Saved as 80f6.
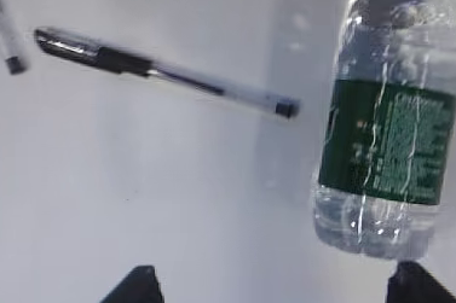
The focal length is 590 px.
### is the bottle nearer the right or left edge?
right

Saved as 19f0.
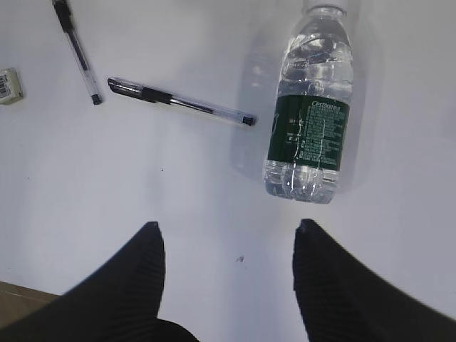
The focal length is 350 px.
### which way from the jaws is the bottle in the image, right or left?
right

